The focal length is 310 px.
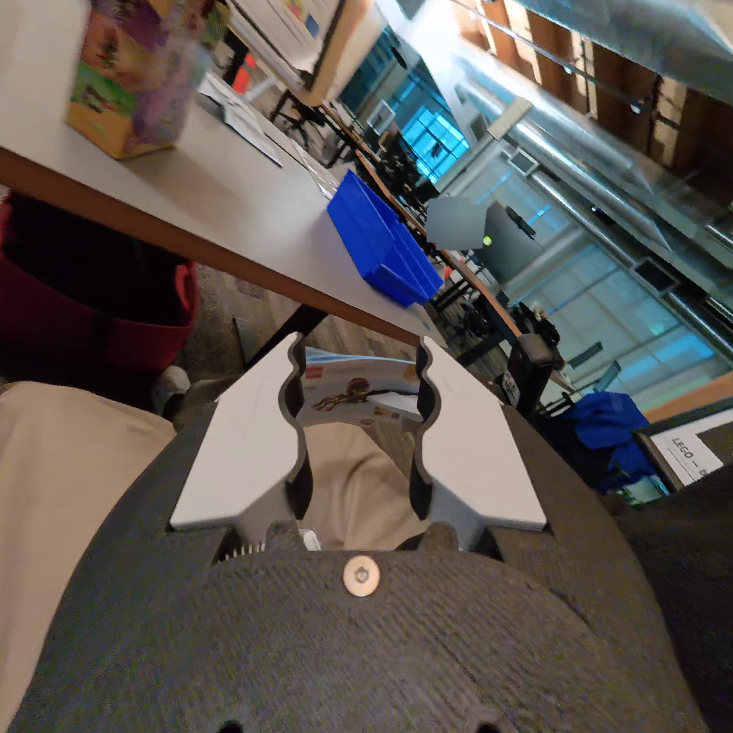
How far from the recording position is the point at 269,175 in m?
0.61

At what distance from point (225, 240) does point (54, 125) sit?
153 mm

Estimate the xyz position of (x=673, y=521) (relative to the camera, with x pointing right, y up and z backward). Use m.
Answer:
(0.252, -0.128, -0.253)

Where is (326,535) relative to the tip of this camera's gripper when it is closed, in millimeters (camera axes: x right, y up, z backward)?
(-46, -211, -204)

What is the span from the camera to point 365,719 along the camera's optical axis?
3.7 centimetres

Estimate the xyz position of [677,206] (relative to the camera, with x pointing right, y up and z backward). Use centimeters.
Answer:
(368.0, 189.8, -364.4)

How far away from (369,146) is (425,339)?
5.19 meters

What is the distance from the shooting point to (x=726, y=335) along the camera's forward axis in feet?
14.65

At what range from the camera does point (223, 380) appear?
769mm

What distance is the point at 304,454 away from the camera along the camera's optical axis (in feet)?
0.25

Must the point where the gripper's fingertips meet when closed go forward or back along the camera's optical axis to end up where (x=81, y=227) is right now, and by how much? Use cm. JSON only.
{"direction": "forward", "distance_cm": 52.9}

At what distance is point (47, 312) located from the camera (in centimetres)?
66.4

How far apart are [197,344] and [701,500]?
50.02 inches

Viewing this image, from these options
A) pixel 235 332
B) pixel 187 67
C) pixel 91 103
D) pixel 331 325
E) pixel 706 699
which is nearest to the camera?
pixel 706 699

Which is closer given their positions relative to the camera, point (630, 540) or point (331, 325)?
point (630, 540)

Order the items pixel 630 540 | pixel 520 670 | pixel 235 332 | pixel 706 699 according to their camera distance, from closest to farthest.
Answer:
pixel 520 670
pixel 706 699
pixel 630 540
pixel 235 332

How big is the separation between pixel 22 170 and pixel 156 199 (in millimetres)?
92

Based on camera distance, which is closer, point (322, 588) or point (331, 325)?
point (322, 588)

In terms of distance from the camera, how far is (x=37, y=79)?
0.28m

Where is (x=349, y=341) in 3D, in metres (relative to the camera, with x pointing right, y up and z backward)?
(-0.110, 0.168, -2.030)

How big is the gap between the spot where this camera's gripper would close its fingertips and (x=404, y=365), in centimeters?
14.9

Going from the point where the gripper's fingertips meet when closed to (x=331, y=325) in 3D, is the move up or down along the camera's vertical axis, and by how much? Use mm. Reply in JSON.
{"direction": "up", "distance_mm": 249}

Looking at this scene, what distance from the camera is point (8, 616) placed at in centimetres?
18.5

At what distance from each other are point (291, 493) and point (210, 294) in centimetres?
146.5

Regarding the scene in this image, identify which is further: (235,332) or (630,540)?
(235,332)

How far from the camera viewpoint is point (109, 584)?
52mm

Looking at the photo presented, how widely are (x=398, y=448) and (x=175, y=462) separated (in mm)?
1693
